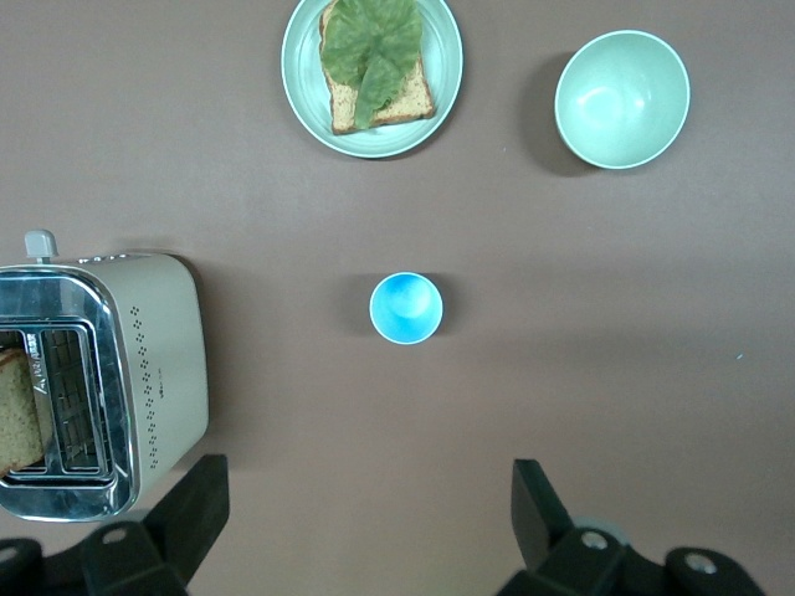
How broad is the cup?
roughly 83 millimetres
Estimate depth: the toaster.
roughly 438 millimetres
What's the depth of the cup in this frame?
roughly 584 millimetres
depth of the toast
roughly 445 millimetres
